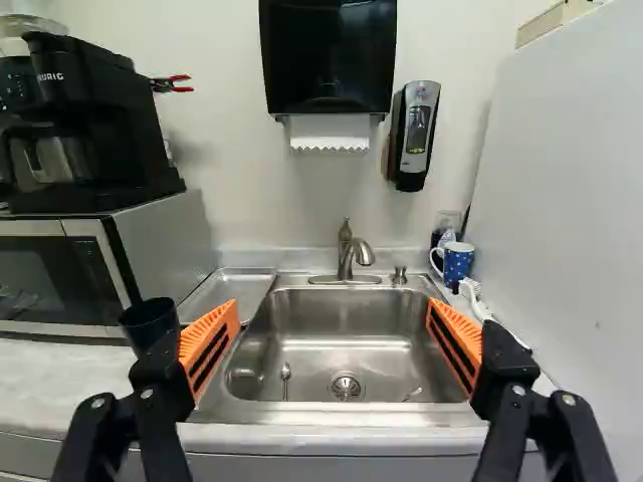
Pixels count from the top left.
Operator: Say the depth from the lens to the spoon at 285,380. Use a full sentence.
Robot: From the viewpoint of this photo, the spoon at 285,380 is 733 millimeters away.
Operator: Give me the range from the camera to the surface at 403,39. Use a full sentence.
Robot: The camera sees the surface at 403,39 at a depth of 668 millimeters.
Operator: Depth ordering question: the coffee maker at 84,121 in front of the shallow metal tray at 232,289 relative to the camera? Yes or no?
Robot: Yes.
